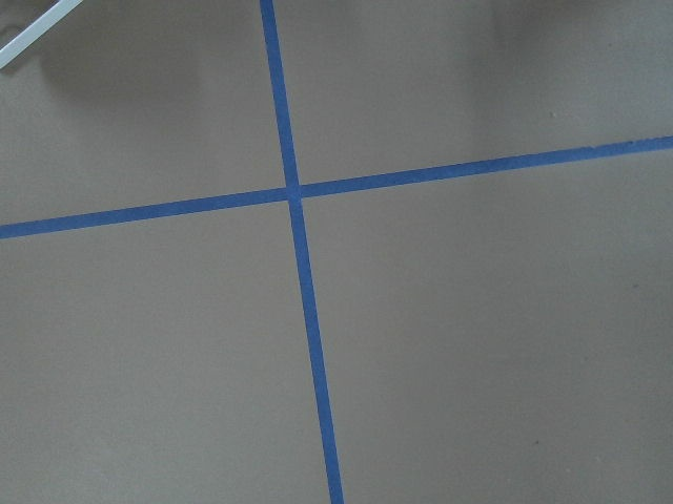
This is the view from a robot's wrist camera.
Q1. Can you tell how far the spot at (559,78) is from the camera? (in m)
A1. approx. 0.373 m

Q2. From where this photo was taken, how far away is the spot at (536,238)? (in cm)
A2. approx. 37.5 cm

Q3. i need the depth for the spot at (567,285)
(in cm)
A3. approx. 37.7 cm

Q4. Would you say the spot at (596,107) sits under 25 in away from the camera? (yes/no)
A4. yes

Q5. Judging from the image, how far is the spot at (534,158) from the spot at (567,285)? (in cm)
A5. approx. 10.1 cm

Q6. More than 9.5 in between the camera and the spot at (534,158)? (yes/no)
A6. yes

